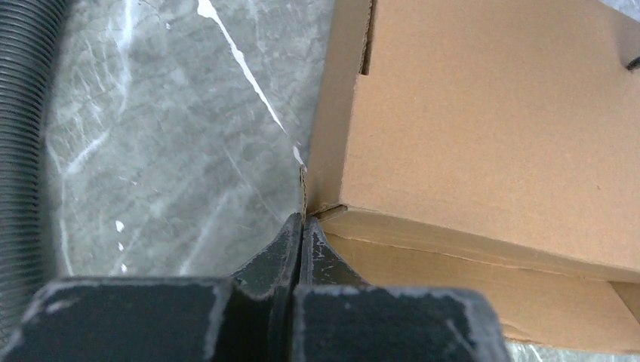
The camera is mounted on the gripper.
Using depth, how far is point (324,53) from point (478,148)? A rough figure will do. 12 centimeters
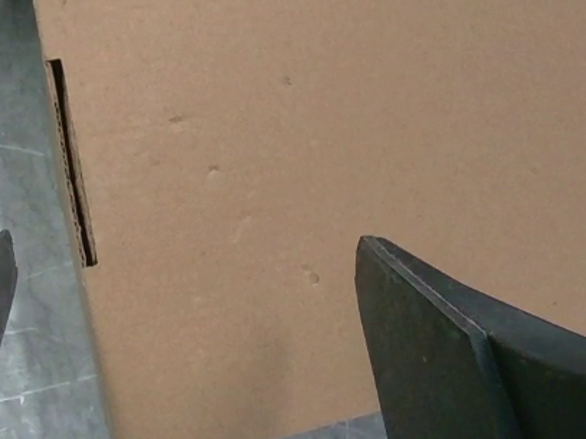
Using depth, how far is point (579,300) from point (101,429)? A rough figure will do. 17 centimeters
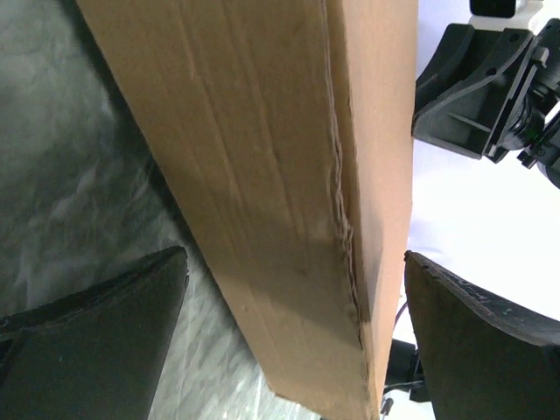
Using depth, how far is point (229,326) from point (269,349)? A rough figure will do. 3 centimeters
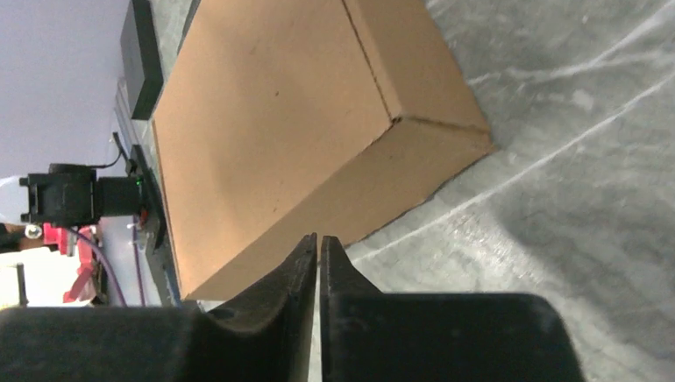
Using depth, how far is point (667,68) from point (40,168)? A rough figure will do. 97 centimeters
